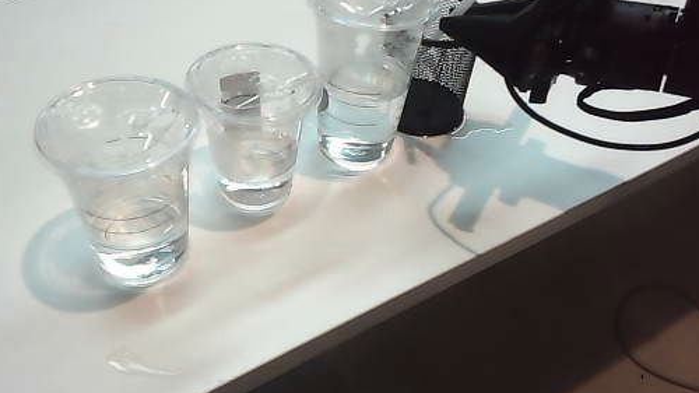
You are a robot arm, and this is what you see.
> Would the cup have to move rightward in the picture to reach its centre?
yes
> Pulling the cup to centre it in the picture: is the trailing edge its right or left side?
left
